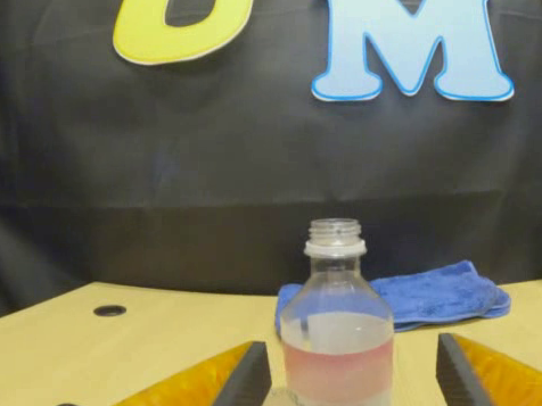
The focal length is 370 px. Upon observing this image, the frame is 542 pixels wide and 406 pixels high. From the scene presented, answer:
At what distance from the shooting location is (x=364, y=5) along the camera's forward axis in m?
0.56

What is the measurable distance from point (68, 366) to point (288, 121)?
21.19 inches

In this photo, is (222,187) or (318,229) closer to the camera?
(318,229)

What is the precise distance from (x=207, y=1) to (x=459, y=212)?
0.67 m

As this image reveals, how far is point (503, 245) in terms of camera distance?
0.54 metres

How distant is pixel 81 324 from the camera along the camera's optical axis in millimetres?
501

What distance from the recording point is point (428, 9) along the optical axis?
53.1 centimetres

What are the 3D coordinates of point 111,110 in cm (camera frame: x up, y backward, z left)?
(20.5, -67.7, 33.7)

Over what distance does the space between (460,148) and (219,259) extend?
479 millimetres

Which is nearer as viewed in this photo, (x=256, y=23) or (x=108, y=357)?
(x=108, y=357)

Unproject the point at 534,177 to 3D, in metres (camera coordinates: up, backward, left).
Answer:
(0.046, -0.521, -0.464)

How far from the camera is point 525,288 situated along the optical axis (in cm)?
51.0

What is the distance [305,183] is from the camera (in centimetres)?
59.8

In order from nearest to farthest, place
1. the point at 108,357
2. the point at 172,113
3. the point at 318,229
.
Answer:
the point at 318,229 < the point at 108,357 < the point at 172,113

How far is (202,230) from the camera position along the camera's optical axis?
648 millimetres

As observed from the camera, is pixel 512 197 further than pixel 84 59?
No

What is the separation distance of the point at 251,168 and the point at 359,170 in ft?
0.60

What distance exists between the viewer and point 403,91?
553mm

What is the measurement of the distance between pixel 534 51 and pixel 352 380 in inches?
28.08

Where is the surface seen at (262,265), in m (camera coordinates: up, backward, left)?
(-0.125, -0.632, 0.017)

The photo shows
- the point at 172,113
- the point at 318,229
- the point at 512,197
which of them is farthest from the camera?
the point at 172,113

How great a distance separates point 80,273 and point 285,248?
48.4 cm

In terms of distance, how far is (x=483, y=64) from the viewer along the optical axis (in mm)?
517
